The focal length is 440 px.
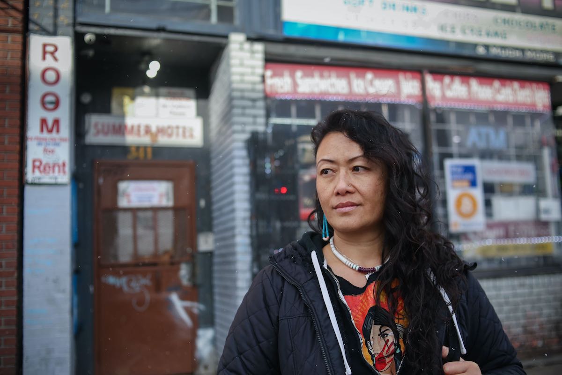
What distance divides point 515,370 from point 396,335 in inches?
21.3

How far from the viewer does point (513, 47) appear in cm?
605

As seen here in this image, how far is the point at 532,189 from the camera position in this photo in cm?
616

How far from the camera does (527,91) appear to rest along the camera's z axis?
20.6 ft

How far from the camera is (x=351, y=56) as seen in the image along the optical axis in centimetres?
545

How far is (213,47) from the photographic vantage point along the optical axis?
5.13 m

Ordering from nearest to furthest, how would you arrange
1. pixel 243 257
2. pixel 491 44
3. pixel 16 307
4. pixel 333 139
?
pixel 333 139 < pixel 16 307 < pixel 243 257 < pixel 491 44

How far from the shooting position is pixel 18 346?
397cm

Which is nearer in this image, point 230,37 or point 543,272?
point 230,37

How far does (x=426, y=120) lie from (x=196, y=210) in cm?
319

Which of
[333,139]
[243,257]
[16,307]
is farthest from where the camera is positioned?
[243,257]

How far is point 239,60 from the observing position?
504 cm

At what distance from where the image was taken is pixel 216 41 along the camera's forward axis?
5.00 meters

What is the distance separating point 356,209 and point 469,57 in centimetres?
499

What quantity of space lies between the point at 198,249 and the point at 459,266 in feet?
13.4

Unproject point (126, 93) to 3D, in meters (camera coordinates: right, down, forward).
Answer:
(-1.87, -1.14, 5.34)

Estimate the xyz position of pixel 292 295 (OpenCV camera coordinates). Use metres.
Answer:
(0.04, 0.41, 1.68)

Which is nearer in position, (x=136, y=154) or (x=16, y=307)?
(x=16, y=307)

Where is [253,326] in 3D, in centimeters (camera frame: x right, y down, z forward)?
(-10, 52, 165)

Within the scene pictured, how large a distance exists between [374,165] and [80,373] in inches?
178

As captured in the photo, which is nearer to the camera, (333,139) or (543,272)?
(333,139)

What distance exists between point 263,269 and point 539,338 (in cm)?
552

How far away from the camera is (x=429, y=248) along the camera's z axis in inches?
73.9
